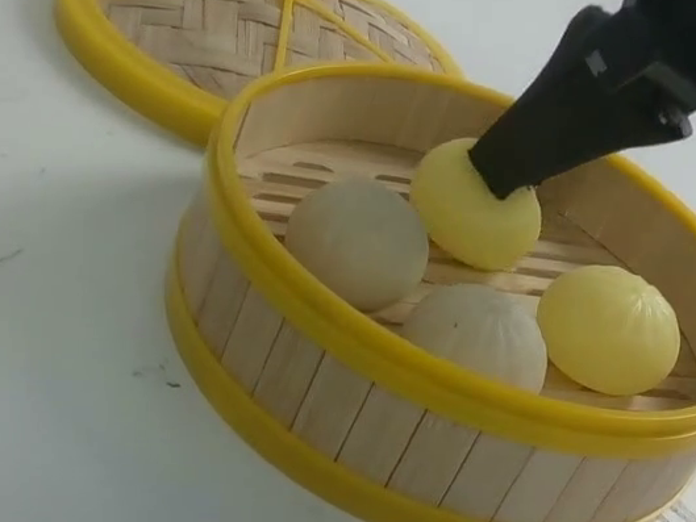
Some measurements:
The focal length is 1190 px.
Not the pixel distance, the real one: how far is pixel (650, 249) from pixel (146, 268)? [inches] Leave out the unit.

8.6

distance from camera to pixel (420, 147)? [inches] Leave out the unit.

21.4

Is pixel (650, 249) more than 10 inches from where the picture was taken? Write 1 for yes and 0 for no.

1

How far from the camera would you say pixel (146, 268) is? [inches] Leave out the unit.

17.9

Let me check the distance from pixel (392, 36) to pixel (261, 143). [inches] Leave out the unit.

7.4

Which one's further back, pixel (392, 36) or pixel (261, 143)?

pixel (392, 36)

